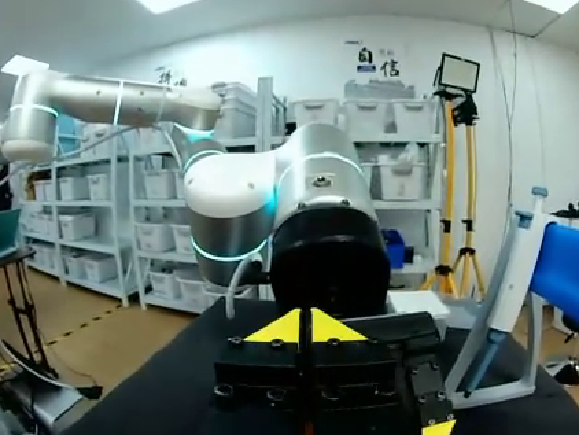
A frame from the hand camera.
please estimate depth for the point at (110,349)
1) 0.19 m 2) 1.57 m 3) 0.38 m 4) 0.77 m

2)

Does the camera see the point at (260,170) from a shorter distance than the point at (73,269)?
1) Yes 2) No

1)

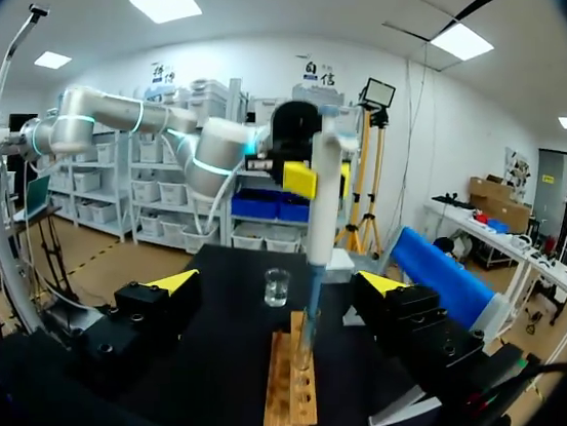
please estimate depth for the point at (371,371)
1) 0.32 m 2) 0.59 m

1)

Does the camera see the point at (426,281) from a shorter distance than the point at (339,287)?
1) No 2) Yes

2)

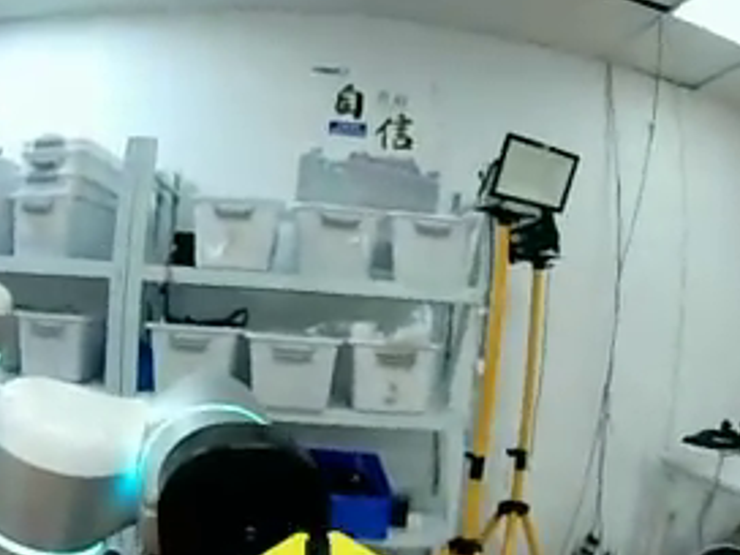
please estimate depth for the point at (485,363)
1) 1.74 m 2) 0.92 m 3) 0.49 m 4) 0.26 m

1)

Does the camera see the point at (322,452) from a shorter distance than the point at (730,191)?
1) Yes 2) No

1)

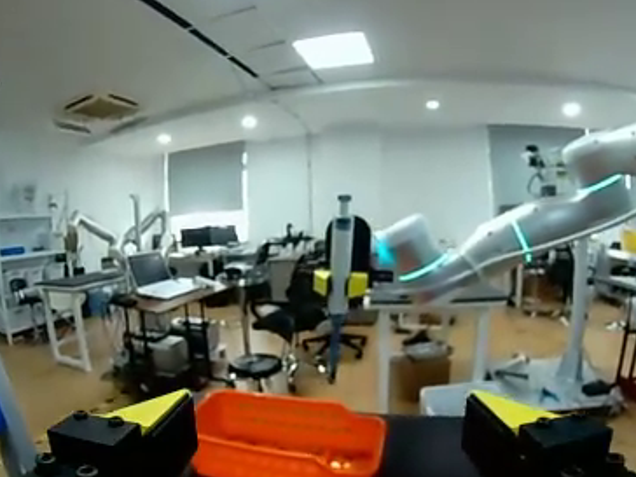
please estimate depth for the point at (589,165)
1) 0.50 m 2) 0.79 m 3) 1.27 m

1)

